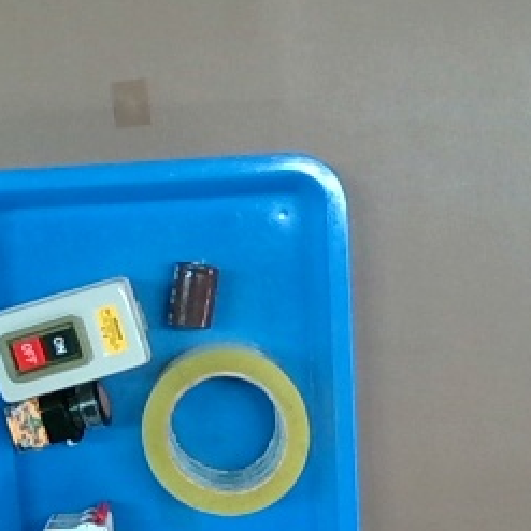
- estimated width of the tape seen at x=224, y=493 (centimeters): 10.9
- range the tape seen at x=224, y=493 to the blue tray seen at x=33, y=235 (centimeters): 21.9
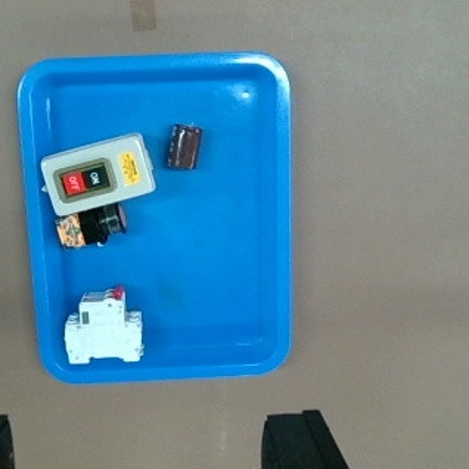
- estimated width of the blue tray (centimeters): 26.4
